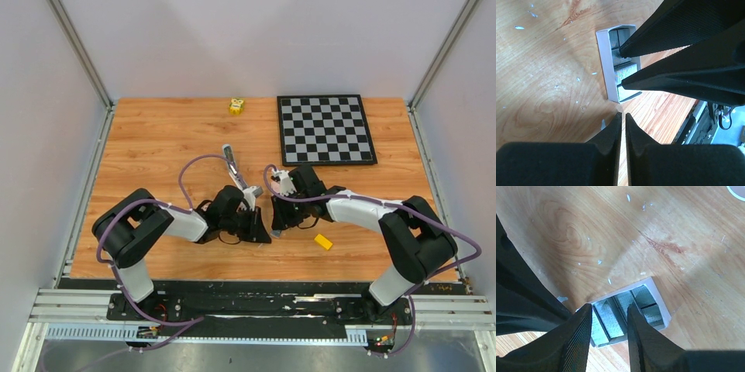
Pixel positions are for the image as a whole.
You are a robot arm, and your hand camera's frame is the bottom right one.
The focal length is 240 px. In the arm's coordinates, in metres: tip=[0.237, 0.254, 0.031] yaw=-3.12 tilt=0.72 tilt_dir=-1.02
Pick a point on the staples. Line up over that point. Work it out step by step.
Staples: at (614, 314)
Spot straight below the gripper: (611, 307)
Offset right in the picture ≈ 0.002 m
Offset up in the picture ≈ -0.005 m
Picture right, in the arm's axes = (cos(yaw), sin(yaw)) = (cos(-3.12), sin(-3.12)) = (-1.000, -0.022)
Picture up, in the arm's axes = (-sin(yaw), cos(yaw)) = (0.022, -1.000)
Move = offset right * picture right + offset up * picture up = 0.002 * (-1.000, -0.022) + (-0.005) * (0.022, -1.000) = (-0.002, 0.005) m
Target = tip + move = (0.237, 0.254) + (-0.002, 0.005) = (0.235, 0.259) m
Length of the move = sqrt((-0.002)^2 + 0.005^2) = 0.005 m
Lined up already (within 0.02 m)? 0.005 < 0.02, so yes
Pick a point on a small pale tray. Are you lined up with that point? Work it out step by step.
Small pale tray: at (659, 295)
Spot straight below the gripper: (611, 307)
Offset right in the picture ≈ 0.028 m
Offset up in the picture ≈ 0.008 m
Picture right, in the arm's axes = (cos(yaw), sin(yaw)) = (cos(-3.12), sin(-3.12)) = (-1.000, -0.022)
Picture up, in the arm's axes = (-sin(yaw), cos(yaw)) = (0.022, -1.000)
Move = offset right * picture right + offset up * picture up = 0.028 * (-1.000, -0.022) + 0.008 * (0.022, -1.000) = (-0.028, -0.009) m
Target = tip + move = (0.237, 0.254) + (-0.028, -0.009) = (0.209, 0.245) m
Length of the move = sqrt((-0.028)^2 + (-0.009)^2) = 0.029 m
Lined up (within 0.02 m)? 0.029 >= 0.02, so no
